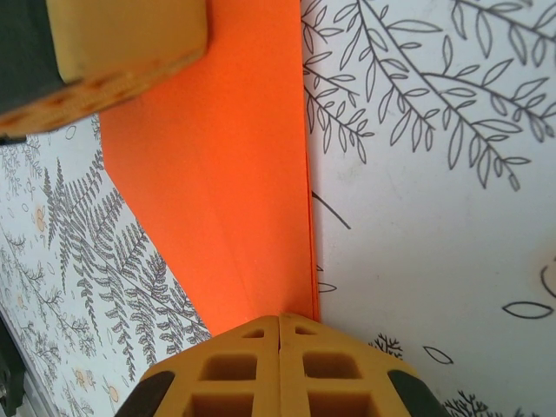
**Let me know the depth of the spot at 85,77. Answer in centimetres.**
7.1 centimetres.

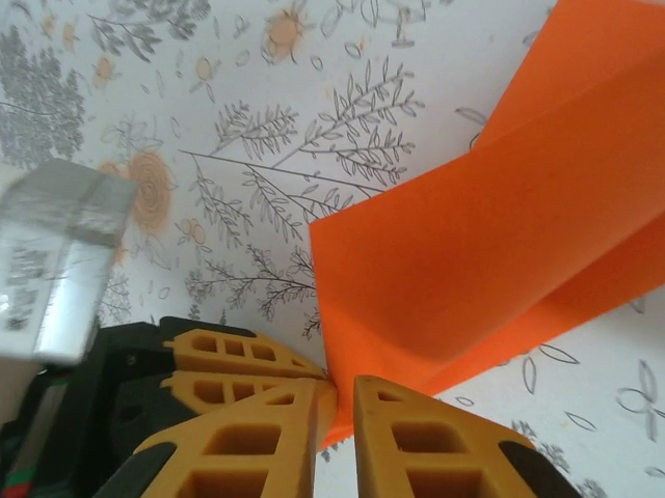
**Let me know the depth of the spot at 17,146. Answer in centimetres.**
32.5 centimetres.

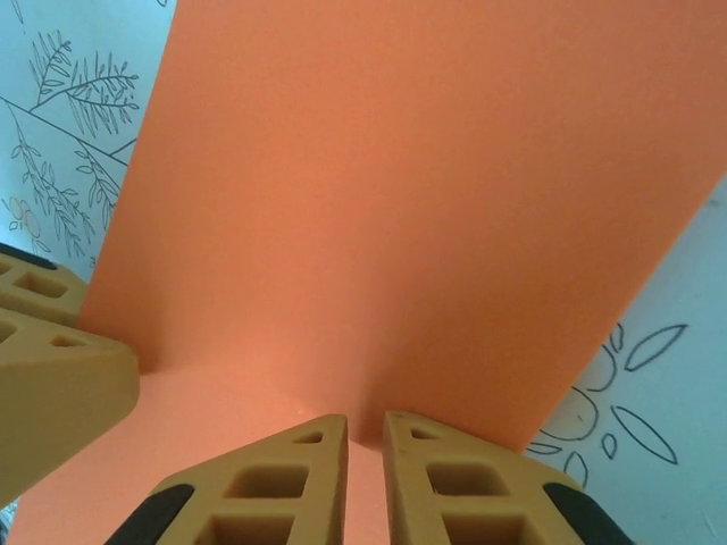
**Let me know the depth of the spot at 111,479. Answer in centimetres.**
12.7 centimetres.

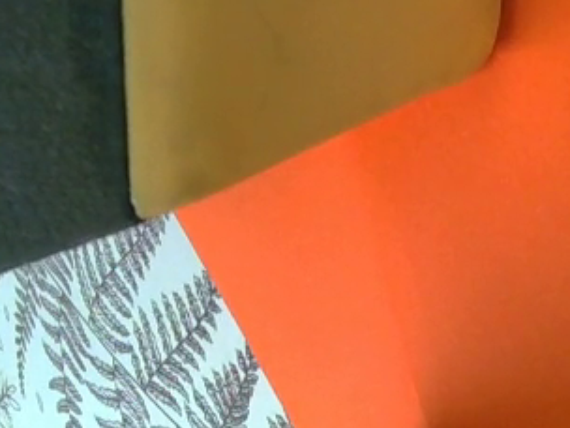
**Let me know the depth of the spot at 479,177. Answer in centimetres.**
7.8 centimetres.

